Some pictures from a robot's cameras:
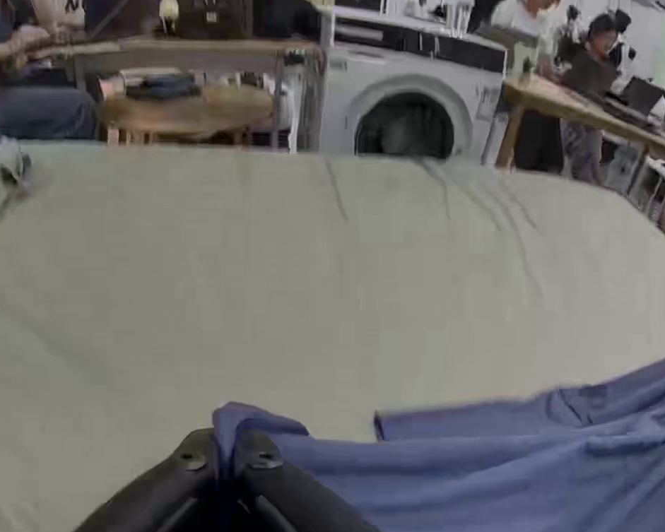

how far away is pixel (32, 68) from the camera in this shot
97 cm

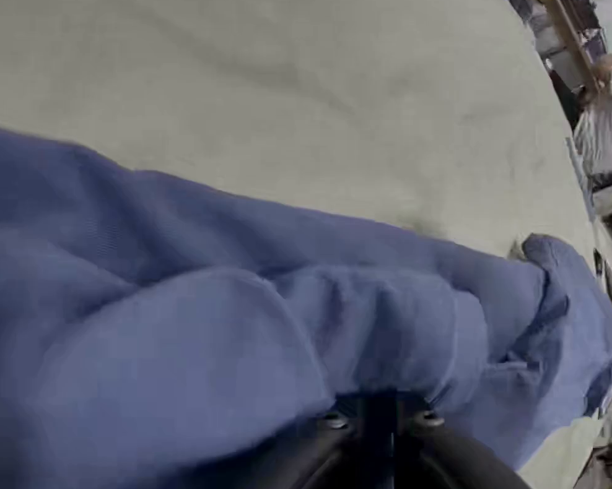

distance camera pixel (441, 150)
18 cm

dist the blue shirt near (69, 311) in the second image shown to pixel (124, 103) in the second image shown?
5 cm

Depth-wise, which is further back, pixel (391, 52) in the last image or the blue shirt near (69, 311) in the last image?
pixel (391, 52) in the last image

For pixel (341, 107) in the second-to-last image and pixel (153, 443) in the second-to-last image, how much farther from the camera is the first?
89 cm

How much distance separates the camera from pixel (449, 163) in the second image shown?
19 cm

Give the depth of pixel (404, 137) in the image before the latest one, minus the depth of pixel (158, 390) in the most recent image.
122 cm

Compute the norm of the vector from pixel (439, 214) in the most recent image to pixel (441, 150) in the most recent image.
4 cm

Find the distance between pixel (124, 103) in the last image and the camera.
8 cm

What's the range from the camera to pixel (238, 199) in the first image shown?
62 cm

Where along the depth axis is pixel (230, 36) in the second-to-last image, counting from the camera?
103 cm

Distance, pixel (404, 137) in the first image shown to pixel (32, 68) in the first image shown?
128 cm

